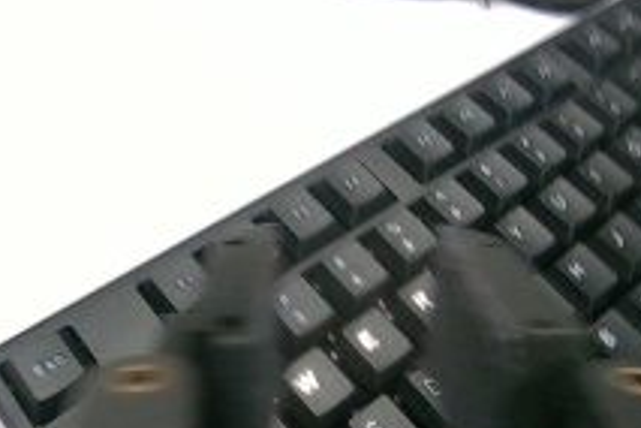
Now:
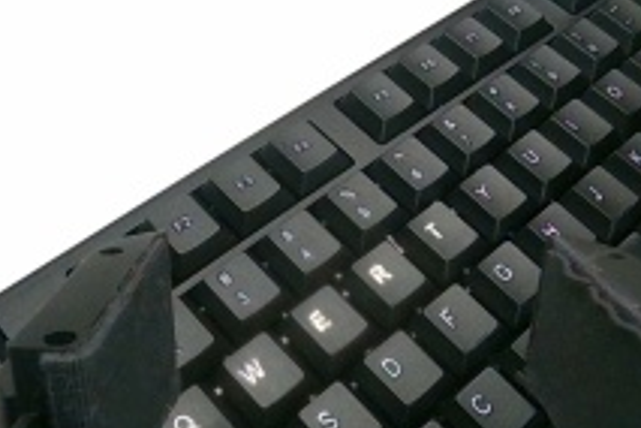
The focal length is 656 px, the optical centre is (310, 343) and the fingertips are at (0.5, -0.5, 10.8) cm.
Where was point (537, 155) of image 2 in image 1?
[563, 199]
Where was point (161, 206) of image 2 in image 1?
[224, 231]
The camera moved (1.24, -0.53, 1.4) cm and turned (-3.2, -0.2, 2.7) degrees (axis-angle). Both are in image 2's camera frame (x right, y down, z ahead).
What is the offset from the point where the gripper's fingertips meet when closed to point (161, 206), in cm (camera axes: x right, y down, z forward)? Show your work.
Same point in image 1: (224, 231)
Lens distortion: small
Corrected for the turn = (224, 231) rotated by (3.2, 0.2, -2.7) degrees = (219, 197)
Disparity in x = 219 − 161 = 58 px
Pixels from centre = 219 − 310 = -91 px
Depth = (focal length × move right − pixels from centre × move ahead) / disparity = (656 × 1.24 − (-91) × 1.4) / 58 = (813.44 − (-127.4)) / 58 = 940.84 / 58 = 16.2 cm
Right of the camera = (x − centre x) × depth / focal length = (161 − 310) × 16.2 / 656 = -3.7 cm
Down from the camera = (y − centre y) × depth / focal length = (206 − 343) × 16.2 / 656 = -3.4 cm
Offset = (right, down, depth) − fingertips = (-3.7, -3.4, 16.2) − (0.5, -0.5, 10.8) = (-4.2, -2.9, 5.4) cm
Would the fingertips close on that exact spot? no
